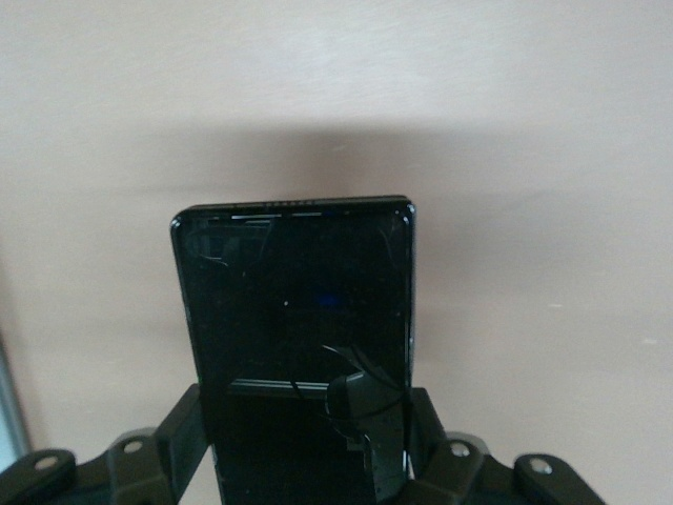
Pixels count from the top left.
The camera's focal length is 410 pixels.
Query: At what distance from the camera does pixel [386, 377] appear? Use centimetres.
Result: Pixel [386, 377] sits about 12.8 cm away.
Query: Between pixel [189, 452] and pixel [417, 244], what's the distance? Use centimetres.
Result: Straight line: 13.0 cm.
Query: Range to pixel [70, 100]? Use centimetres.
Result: Roughly 18.5 cm from the viewpoint.
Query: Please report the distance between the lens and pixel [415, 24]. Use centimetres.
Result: Pixel [415, 24] sits about 16.8 cm away.
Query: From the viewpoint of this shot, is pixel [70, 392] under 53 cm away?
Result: yes
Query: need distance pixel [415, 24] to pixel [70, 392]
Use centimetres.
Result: Best guess: 27.1 cm.
